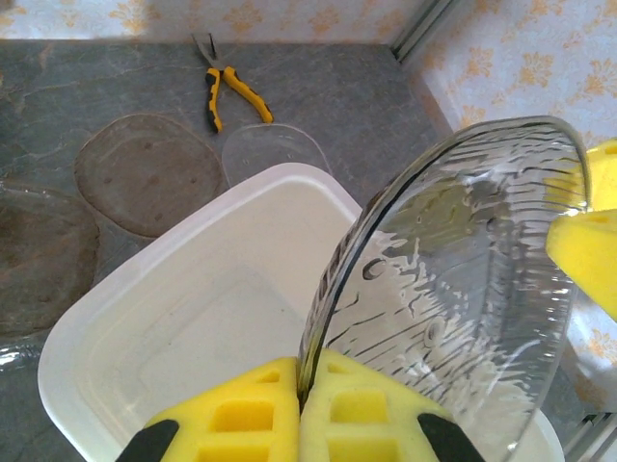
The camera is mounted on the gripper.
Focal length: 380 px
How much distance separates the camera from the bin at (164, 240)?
around 0.230 meters
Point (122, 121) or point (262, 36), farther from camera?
point (262, 36)
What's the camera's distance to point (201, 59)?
around 0.517 meters
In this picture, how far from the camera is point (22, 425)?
around 0.306 meters
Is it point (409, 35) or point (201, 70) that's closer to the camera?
point (201, 70)
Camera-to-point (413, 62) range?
around 0.740 meters
